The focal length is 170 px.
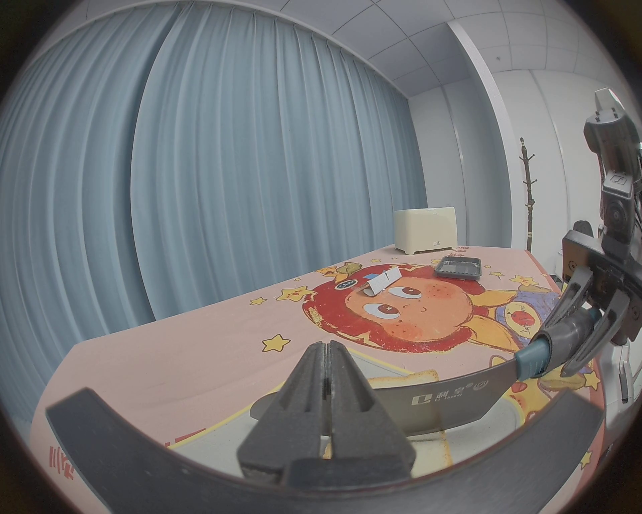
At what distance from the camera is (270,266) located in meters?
0.93

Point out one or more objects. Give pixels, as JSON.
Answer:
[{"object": "blade", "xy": [434, 402]}]

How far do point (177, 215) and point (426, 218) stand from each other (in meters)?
1.00

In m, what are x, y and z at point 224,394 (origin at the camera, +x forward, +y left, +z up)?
(0.124, 0.090, -0.130)

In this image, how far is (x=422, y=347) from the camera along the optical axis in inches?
6.36

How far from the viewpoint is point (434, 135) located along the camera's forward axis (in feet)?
6.50

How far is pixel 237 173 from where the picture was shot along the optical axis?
2.584 feet

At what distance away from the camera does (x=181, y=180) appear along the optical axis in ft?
2.02

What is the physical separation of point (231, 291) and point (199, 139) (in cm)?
78.7

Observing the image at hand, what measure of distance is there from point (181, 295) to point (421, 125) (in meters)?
3.44

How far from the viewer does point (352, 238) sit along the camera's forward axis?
1.36 meters

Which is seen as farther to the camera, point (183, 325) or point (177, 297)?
point (177, 297)

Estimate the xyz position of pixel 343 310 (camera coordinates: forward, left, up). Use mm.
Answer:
(273, -37, -86)

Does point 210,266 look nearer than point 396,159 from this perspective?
Yes

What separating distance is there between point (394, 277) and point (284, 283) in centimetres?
26.4

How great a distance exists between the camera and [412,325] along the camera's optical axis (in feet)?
0.67

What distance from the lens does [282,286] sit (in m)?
0.42

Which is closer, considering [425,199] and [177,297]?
[177,297]
